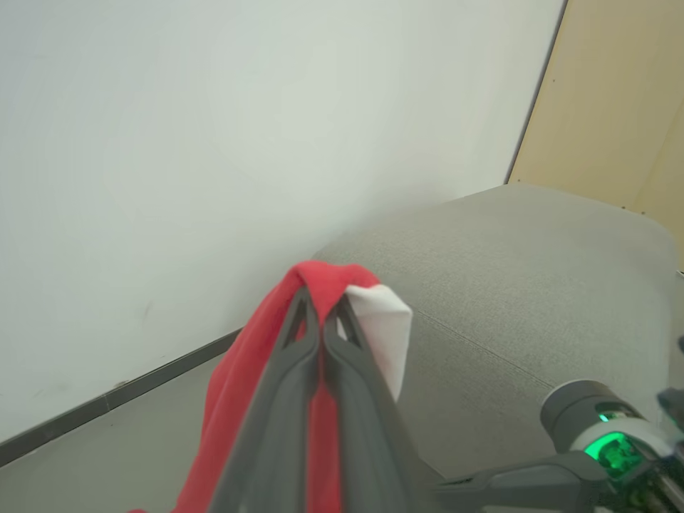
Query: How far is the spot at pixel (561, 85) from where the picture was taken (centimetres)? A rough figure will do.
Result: 150 centimetres.
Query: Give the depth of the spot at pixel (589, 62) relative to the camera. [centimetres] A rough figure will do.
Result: 141 centimetres.
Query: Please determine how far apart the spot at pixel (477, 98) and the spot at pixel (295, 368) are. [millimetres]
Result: 1365 millimetres.
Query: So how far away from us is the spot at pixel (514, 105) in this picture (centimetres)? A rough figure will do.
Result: 149 centimetres.
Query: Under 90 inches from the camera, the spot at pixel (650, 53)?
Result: Yes.
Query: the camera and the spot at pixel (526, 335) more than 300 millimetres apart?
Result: Yes.
